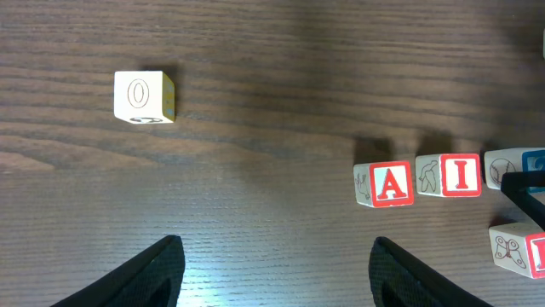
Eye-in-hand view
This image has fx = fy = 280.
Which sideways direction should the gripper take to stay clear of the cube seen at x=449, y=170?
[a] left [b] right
a
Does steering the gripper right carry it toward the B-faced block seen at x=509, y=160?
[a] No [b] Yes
b
